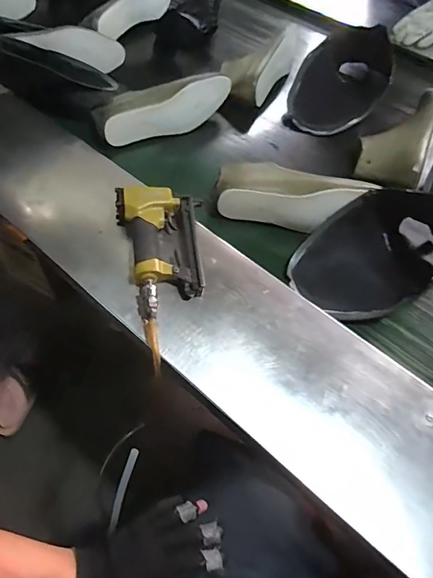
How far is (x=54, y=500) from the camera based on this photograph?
93.2cm

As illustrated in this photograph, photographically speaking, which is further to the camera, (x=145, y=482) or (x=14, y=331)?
(x=14, y=331)

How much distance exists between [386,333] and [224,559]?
1.304 ft

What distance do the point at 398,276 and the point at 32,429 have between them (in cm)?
108.7

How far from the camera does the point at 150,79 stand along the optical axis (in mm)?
937

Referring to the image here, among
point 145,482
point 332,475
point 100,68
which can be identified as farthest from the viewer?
point 100,68

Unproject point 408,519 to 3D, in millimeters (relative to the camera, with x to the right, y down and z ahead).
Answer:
(221, 271, 506)

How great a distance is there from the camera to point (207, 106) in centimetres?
83.0

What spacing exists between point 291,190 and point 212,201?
13.5 centimetres

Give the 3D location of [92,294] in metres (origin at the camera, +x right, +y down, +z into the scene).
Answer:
(-0.190, 0.008, 0.593)

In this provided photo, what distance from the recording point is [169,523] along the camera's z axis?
472 mm

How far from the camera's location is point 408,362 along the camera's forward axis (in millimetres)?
642

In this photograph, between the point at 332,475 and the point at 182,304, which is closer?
the point at 332,475

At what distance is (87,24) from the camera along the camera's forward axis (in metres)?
0.94

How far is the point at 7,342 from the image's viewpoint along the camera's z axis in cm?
121.1

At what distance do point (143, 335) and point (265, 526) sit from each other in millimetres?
282

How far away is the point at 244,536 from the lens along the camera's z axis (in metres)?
0.48

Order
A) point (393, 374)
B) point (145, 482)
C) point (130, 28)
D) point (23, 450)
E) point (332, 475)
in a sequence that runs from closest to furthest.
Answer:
1. point (332, 475)
2. point (393, 374)
3. point (145, 482)
4. point (130, 28)
5. point (23, 450)

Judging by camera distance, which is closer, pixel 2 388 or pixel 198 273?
pixel 198 273

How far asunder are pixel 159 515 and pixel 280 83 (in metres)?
0.91

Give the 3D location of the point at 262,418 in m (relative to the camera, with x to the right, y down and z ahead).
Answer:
(0.057, 0.172, 0.545)

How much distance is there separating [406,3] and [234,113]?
0.63 meters

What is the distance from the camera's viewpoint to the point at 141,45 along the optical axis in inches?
38.99
